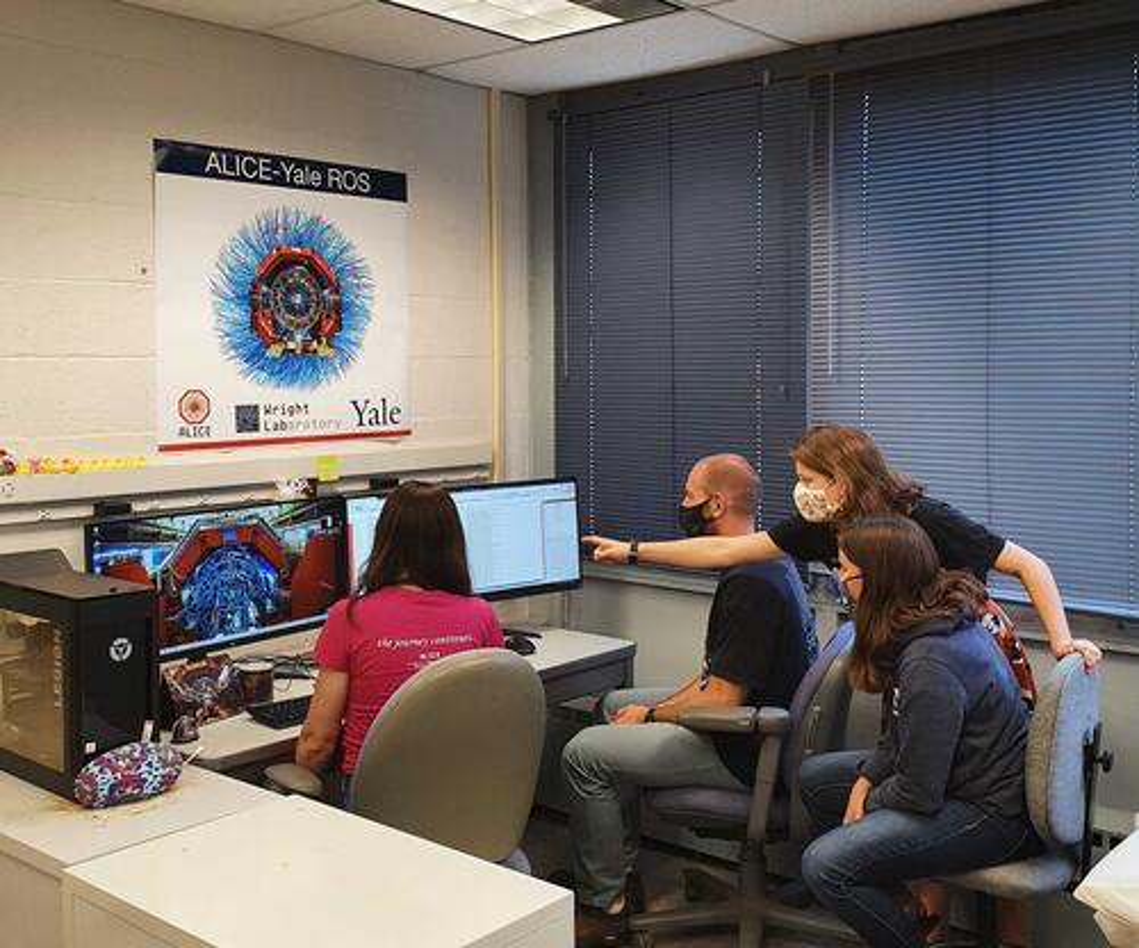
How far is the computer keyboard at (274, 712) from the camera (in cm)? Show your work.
Opposite edges: (248, 713), (310, 704)
Real size ≈ 14.3 cm
Size in the image = √((310 - 248)² + (713 - 704)²) = 63 px
Focal length ≈ 1260 px
Distance from the camera = focal length × real size / size in the image = 1260 × 14.3 / 63 = 286.0 cm
